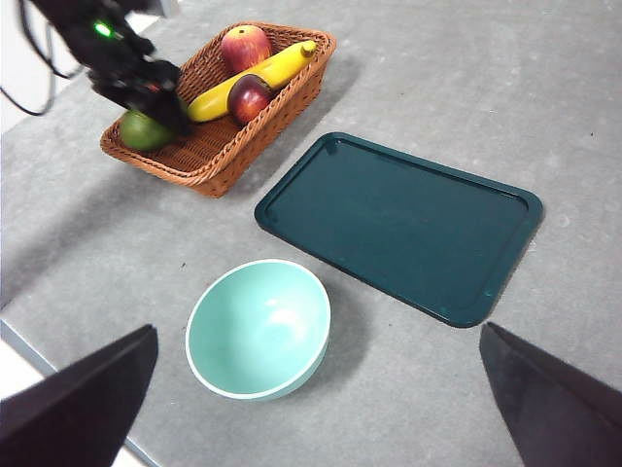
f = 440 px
Should you shift left or right to be lined up with the dark flat tray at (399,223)?
right

How far does the hand have to reach forward to get level with the dark flat tray?
31.5 centimetres

